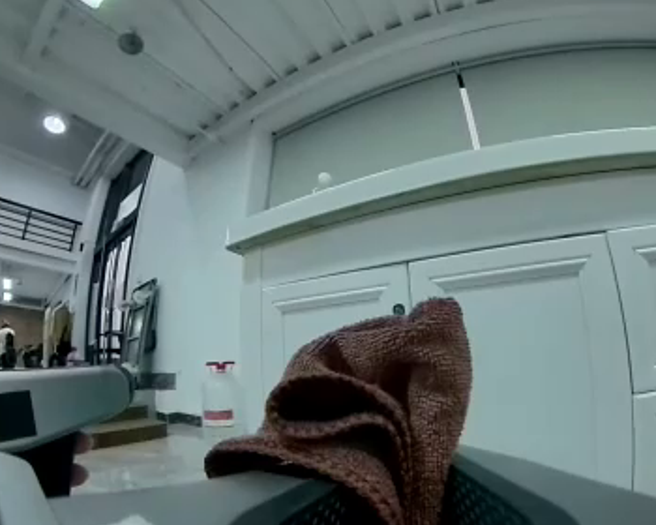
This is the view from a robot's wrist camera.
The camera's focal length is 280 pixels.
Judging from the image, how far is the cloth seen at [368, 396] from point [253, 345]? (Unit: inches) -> Around 19.9in.
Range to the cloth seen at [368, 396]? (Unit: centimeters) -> Looks like 7.7cm.
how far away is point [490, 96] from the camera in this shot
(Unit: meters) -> About 1.651m from the camera.
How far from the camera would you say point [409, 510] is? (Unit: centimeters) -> Approximately 6.6cm.
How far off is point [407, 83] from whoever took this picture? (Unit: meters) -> Estimated at 2.083m.
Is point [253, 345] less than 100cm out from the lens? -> yes
